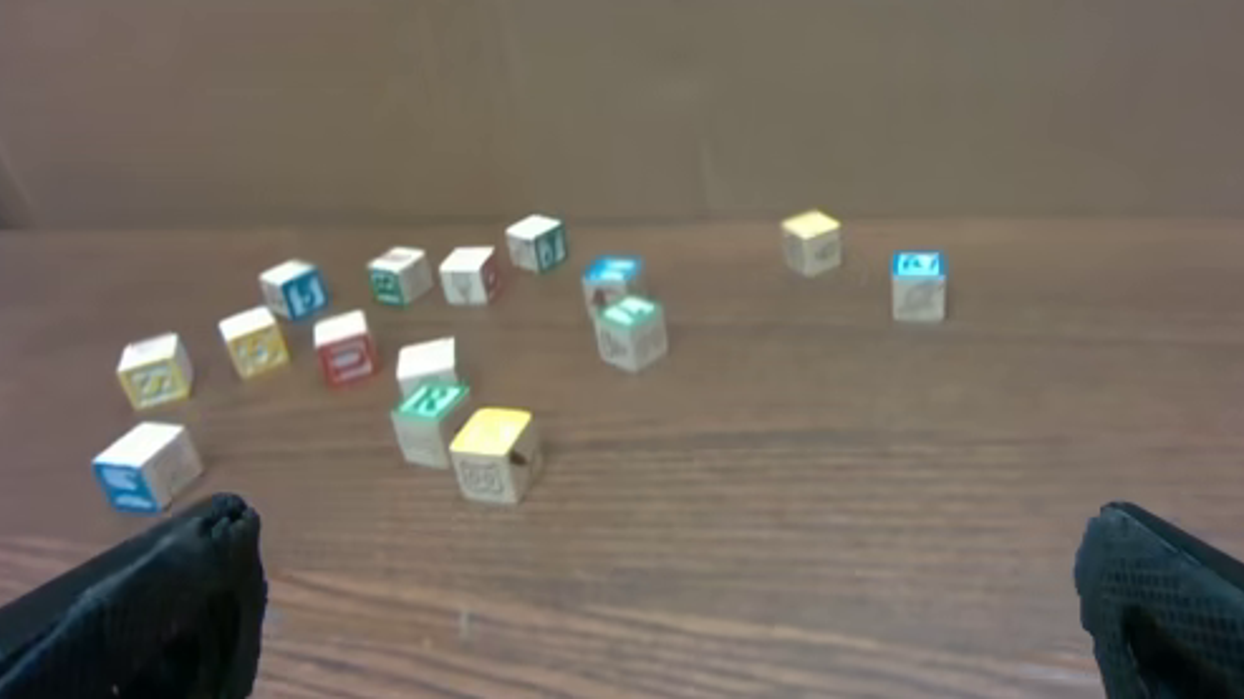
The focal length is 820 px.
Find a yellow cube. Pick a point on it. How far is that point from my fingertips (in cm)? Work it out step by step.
Where the fingertips would meet: pixel (687, 542), depth ≈ 9.5 cm
Yellow cube: pixel (490, 452), depth ≈ 37.0 cm
Forward = object depth - fingertip depth = 37.0 - 9.5 = 27.5 cm
Right of the fingertips ≈ -9.0 cm
Down from the fingertips ≈ 6.1 cm
Straight-line distance = √(forward² + right² + down²) = √(27.5² + (-9.0)² + 6.1²) = 29.6 cm
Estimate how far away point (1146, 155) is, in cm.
55.5
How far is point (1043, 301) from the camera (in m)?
0.486
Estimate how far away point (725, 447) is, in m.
0.400
